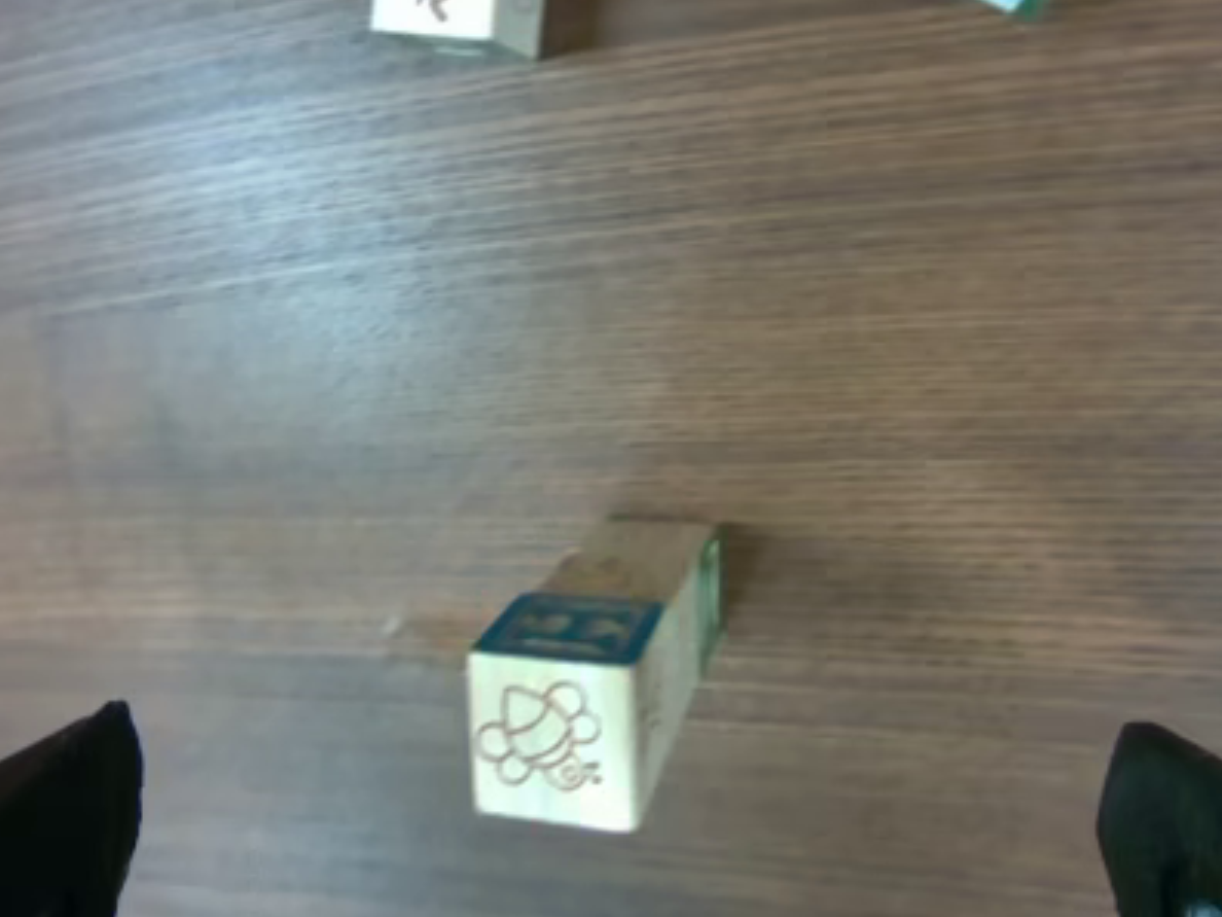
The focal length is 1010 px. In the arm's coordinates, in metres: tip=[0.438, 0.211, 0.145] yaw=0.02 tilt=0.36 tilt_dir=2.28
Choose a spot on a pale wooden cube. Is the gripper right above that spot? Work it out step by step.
Pale wooden cube: at (590, 656)
Going straight down, the gripper lands at: (772, 451)
Offset right in the image: about -0.022 m
Offset up in the image: about -0.019 m
Image right, in the arm's axes = (cos(yaw), sin(yaw)) = (cos(0.02), sin(0.02)) = (1.000, 0.020)
Image up, in the arm's axes = (-sin(yaw), cos(yaw)) = (-0.020, 1.000)
Move = offset right * image right + offset up * image up = -0.022 * (1.000, 0.020) + (-0.019) * (-0.020, 1.000) = (-0.022, -0.019) m
Goal = tip + move = (0.438, 0.211) + (-0.022, -0.019) = (0.416, 0.192) m
Length of the move = sqrt((-0.022)^2 + (-0.019)^2) = 0.029 m
Lined up (within 0.02 m)? 0.029 >= 0.02, so no
